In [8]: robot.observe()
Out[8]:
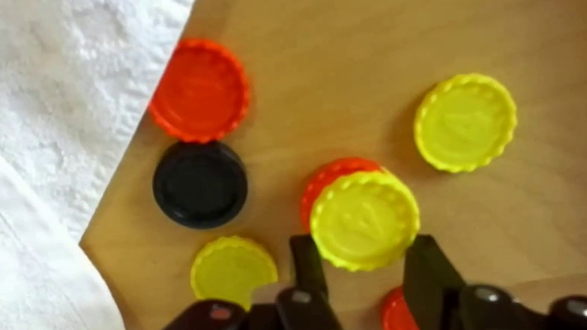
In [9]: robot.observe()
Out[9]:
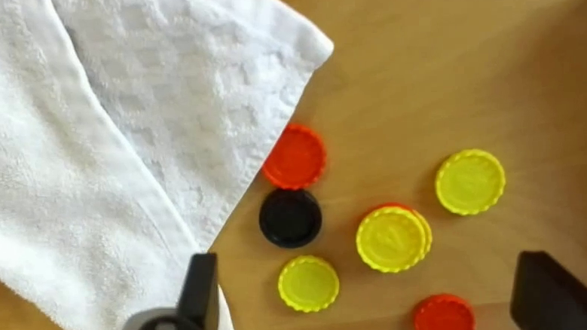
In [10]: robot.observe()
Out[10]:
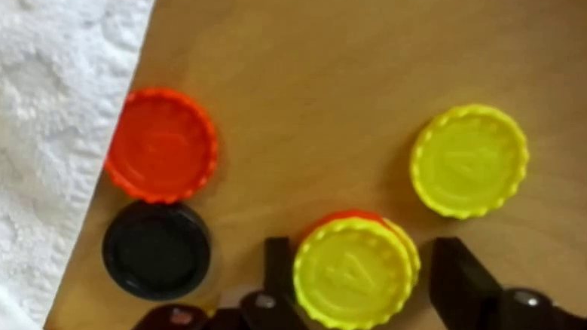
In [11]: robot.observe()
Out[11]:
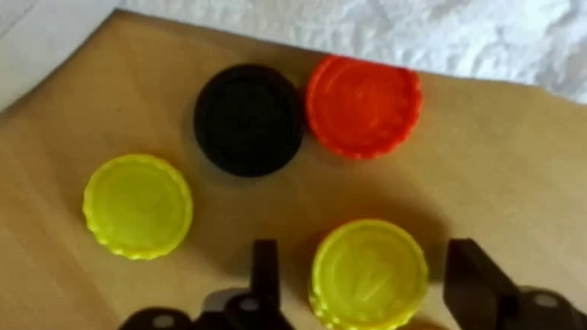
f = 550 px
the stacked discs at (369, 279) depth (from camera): 0.154 m
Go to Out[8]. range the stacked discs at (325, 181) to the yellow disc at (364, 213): 0.018 m
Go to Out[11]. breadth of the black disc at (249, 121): 0.031 m
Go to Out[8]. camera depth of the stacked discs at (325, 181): 0.174 m
